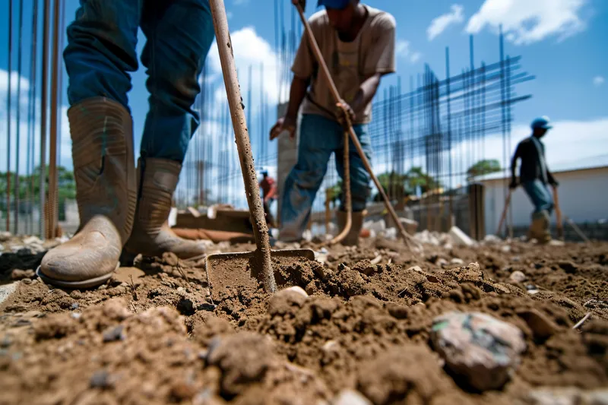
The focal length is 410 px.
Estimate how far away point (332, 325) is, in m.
0.91
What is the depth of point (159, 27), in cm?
158.2
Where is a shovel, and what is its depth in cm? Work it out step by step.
Pixel: (353, 131)
Opposite edges: (296, 6), (410, 248)
Size in pixels = √((410 - 296)² + (248 - 6)²) = 268 px
True size ≈ 151.0 cm
Distance from the camera = focal length × true size / size in pixels = 410 × 151.0 / 268 = 231.0 cm
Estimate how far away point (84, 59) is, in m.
1.34
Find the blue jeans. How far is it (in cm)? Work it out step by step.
Pixel: (317, 167)
Opposite edges: (283, 238), (356, 124)
Size in pixels = √((356 - 283)² + (238 - 124)²) = 135 px
True size ≈ 80.5 cm
Distance from the camera = focal length × true size / size in pixels = 410 × 80.5 / 135 = 244.5 cm
